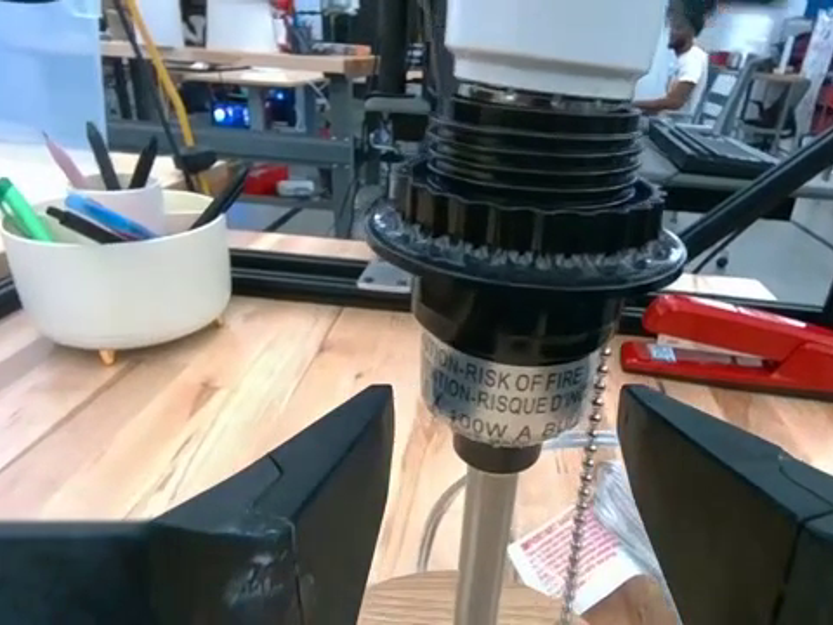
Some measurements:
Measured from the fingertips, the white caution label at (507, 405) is 11 millimeters away.
